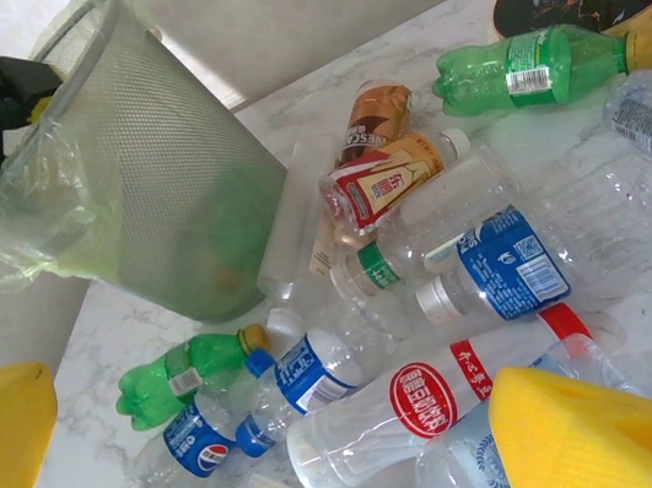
Q: Estimate the gripper-frame move that brings the fingertips to the blue cap at x=254, y=443. (in inches) Roughly is fine.
A: Left 1 inch, down 10 inches, forward 8 inches
Q: Give the lateral move that would center the gripper on the green bottle at x=547, y=66. (in inches) Roughly is fine.
A: Right 8 inches
Q: Determine whether the red label at x=421, y=396 is within 19 inches of the end-effector fingertips. Write 1 for yes and 0 for no.
A: 1
Q: Compute the distance along the gripper's forward axis from the finger tips to the green bottle at x=547, y=66. (in inches) Roughly is fine.
A: About 12 inches
